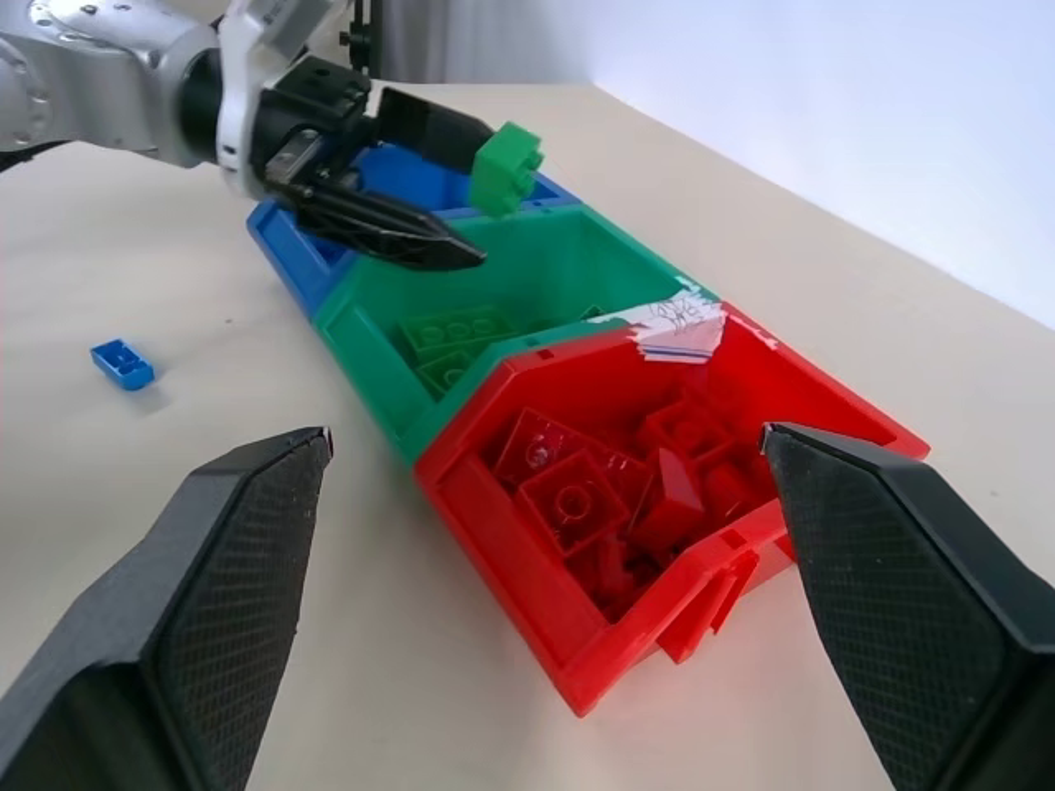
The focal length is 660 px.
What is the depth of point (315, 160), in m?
0.258
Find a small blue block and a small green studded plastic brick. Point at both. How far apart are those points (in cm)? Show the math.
Small blue block: pixel (116, 358), depth ~ 32.4 cm
Small green studded plastic brick: pixel (506, 163), depth ~ 28.7 cm
Offset in the image plane ~ 21.1 cm
Depth offset = 32.4 - 28.7 = 3.7 cm
Straight-line distance = sqrt(offset in the image plane**2 + depth offset**2) = sqrt(21.1**2 + 3.7**2) = 21.4 cm
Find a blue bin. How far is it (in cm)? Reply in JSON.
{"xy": [309, 264], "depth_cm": 36.7}
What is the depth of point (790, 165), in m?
0.741
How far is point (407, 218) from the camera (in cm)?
25.4
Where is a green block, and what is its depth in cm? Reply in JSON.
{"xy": [562, 259], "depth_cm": 40.1}
